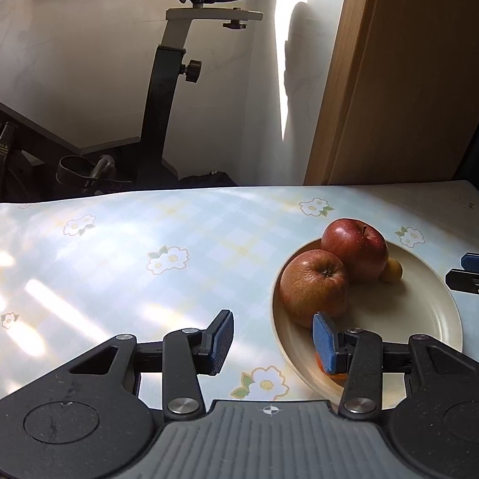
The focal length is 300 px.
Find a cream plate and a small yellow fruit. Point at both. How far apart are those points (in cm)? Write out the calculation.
Cream plate: at (418, 316), depth ~ 28.6 cm
Small yellow fruit: at (392, 270), depth ~ 30.2 cm
Difference in the image plane ~ 5.5 cm
Depth difference = 30.2 - 28.6 = 1.6 cm
Total distance = sqrt(difference in the image plane**2 + depth difference**2) = sqrt(5.5**2 + 1.6**2) = 5.7 cm
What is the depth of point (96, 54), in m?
0.636
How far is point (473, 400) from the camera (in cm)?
5.3
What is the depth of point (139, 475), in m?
0.038
